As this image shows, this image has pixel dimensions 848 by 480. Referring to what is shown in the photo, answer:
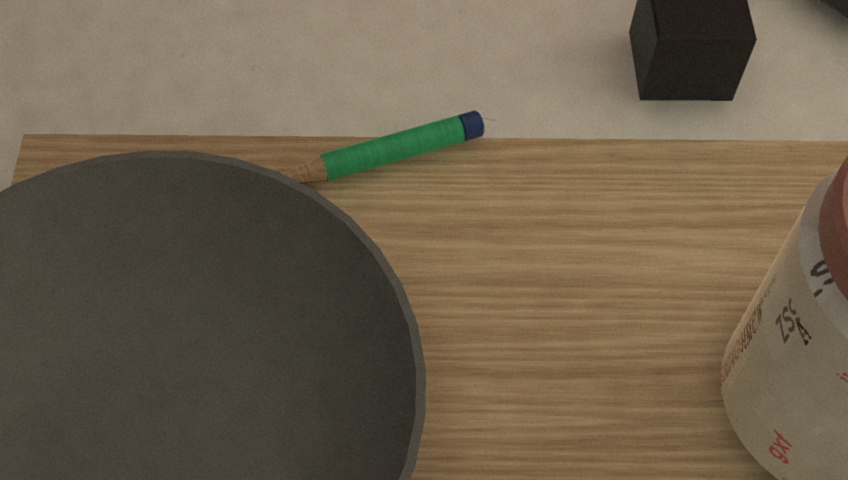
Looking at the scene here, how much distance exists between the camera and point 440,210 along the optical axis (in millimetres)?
409

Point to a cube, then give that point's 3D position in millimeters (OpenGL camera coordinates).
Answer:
(690,48), at (103, 74, -414)

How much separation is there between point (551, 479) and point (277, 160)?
16.3cm

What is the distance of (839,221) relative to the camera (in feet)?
0.903

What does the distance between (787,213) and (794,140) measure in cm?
3.7

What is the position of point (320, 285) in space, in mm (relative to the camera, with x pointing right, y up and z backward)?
(-35, -16, -367)

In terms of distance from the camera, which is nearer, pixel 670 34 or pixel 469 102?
pixel 670 34

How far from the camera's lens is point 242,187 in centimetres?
37.2

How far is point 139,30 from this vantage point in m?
0.457

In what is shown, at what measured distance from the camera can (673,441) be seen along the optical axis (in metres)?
0.360

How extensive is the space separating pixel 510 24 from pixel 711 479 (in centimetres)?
21.2

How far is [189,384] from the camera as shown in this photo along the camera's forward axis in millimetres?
364

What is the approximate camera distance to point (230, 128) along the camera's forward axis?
43.0 centimetres

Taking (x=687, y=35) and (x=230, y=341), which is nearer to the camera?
(x=230, y=341)

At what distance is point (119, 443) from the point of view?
352mm

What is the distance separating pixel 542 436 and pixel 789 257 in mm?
106

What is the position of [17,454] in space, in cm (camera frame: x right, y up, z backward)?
(-13.3, -7.0, -34.9)

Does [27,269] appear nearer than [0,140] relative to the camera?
Yes
